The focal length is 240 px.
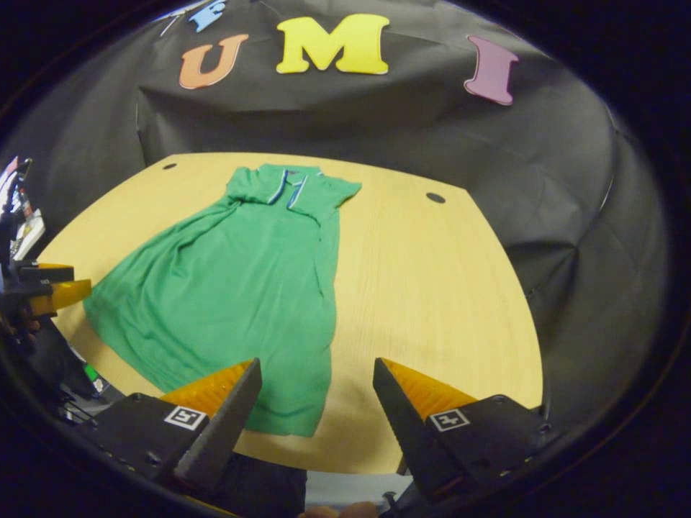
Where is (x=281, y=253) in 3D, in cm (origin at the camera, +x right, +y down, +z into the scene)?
(-9.5, -0.9, 33.1)

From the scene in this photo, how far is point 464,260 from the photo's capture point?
38.3 centimetres

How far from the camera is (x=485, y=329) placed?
277 mm

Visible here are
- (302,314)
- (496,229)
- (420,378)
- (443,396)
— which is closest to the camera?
(443,396)

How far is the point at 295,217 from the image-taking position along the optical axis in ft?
1.318

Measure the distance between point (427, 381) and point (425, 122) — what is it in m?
0.707

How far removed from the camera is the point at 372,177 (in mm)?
593

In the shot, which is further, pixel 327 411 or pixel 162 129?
pixel 162 129

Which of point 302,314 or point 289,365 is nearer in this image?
point 289,365

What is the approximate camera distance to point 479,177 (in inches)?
24.10

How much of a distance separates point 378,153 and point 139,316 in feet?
2.475

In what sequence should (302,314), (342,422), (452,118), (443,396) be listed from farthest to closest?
(452,118) → (302,314) → (342,422) → (443,396)

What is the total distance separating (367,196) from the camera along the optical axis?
1.651 ft

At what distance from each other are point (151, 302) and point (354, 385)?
0.280 meters

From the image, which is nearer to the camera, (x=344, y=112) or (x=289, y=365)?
(x=289, y=365)

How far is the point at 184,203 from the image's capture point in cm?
40.1

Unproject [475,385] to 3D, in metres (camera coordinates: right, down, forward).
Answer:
(0.171, 0.175, 0.212)

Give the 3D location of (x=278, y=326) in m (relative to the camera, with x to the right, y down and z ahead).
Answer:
(-0.076, 0.088, 0.245)

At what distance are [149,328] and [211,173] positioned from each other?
0.515 m

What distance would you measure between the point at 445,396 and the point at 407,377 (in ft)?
0.100

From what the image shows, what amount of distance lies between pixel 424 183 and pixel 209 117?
0.820 metres

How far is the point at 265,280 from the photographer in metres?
0.290

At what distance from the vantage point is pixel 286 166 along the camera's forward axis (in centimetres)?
56.7
